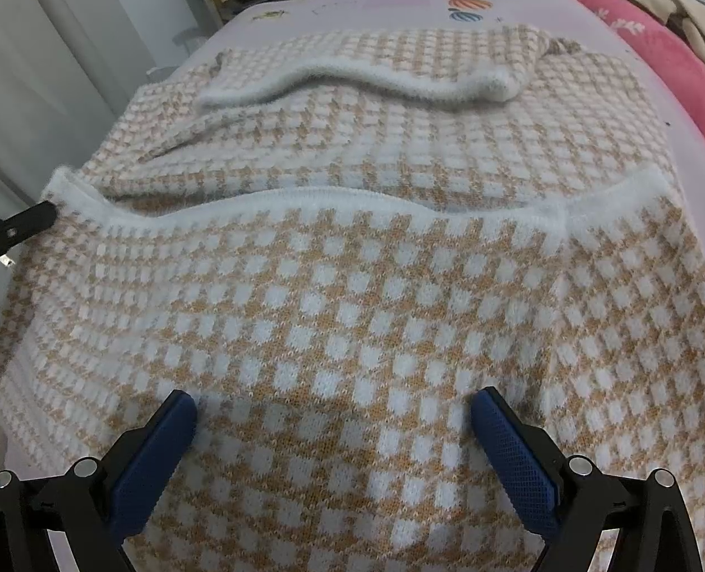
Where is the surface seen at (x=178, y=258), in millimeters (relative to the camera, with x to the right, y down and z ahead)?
(-87, -15, 160)

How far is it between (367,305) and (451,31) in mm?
243

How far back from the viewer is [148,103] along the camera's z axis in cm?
24.2

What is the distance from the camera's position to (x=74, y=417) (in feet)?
0.426

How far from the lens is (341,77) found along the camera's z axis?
0.602 feet

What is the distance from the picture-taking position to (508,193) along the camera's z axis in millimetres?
143

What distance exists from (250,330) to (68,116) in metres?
1.483

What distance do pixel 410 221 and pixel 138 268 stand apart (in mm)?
145

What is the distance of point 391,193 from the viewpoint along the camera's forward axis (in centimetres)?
15.0

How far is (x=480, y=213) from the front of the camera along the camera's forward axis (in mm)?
137

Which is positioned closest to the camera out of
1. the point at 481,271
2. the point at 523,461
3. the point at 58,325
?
the point at 523,461

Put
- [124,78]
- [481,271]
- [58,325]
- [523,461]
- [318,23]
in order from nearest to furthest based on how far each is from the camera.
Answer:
[523,461] < [481,271] < [58,325] < [318,23] < [124,78]

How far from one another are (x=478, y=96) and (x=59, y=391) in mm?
297

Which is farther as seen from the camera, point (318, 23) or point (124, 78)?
point (124, 78)

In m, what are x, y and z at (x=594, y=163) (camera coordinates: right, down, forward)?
(0.131, -0.068, 0.146)

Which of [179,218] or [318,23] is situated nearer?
[179,218]

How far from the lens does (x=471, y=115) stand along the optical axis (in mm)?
173

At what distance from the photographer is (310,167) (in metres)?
0.167

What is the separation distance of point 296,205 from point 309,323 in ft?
0.195

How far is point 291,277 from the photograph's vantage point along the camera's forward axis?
0.440ft

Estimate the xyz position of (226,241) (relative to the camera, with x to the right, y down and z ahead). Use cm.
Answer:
(-5.8, -2.1, 15.4)

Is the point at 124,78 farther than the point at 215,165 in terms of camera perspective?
Yes

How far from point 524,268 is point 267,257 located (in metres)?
0.104
